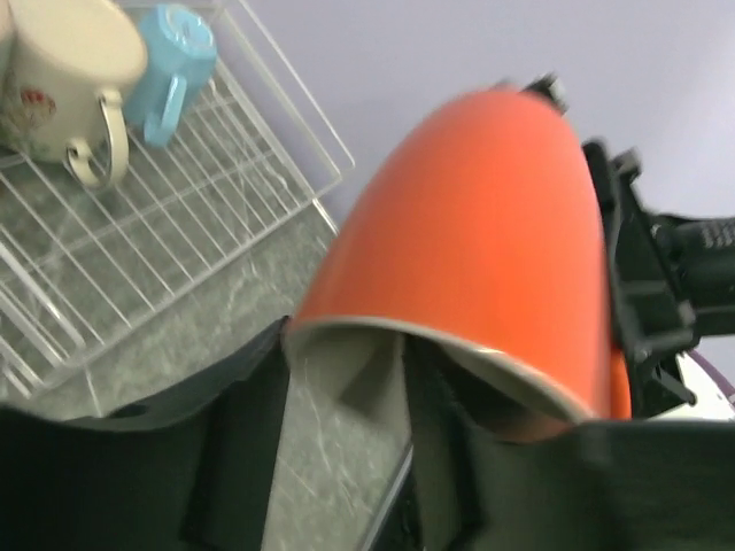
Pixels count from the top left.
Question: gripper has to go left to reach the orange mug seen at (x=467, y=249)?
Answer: No.

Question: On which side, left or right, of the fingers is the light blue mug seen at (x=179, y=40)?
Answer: Left.

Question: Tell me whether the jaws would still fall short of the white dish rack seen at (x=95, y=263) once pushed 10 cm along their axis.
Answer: Yes.

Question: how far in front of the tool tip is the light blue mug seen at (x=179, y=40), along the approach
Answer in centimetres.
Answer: Approximately 34.3 cm.

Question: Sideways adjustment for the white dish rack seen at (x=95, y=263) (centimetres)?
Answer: 25.7 cm to the left.

